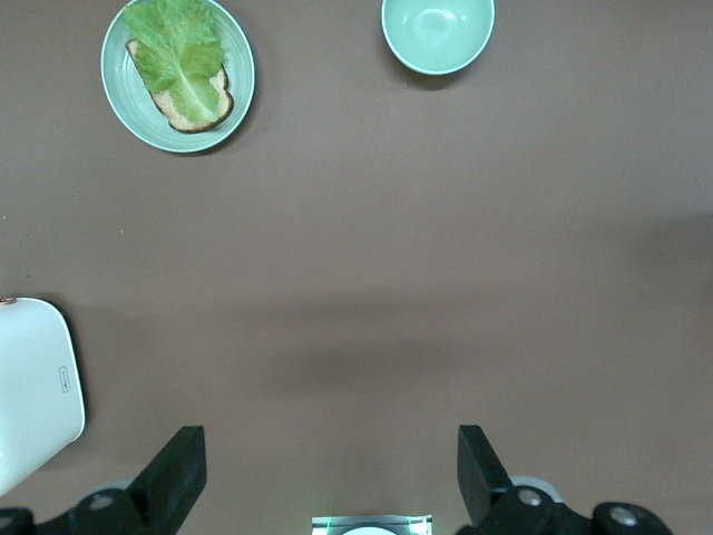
The spot at pixel column 245, row 458 and the spot at pixel column 559, row 348: distance?
Options: 97.0 cm | 51.1 cm

51.1 cm

The spot at pixel column 478, row 249 and the spot at pixel column 407, row 407: distance?
Options: 26.1 cm | 7.4 cm | 3.9 cm | 13.9 cm

26.1 cm

The spot at pixel column 8, row 324 and the spot at pixel column 499, row 83: distance?
Options: 222.2 cm | 70.8 cm | 125.4 cm | 40.0 cm

70.8 cm

From the camera, how far is the spot at pixel column 478, row 249?
Options: 61.2 cm | 36.7 cm | 22.0 cm

61.2 cm

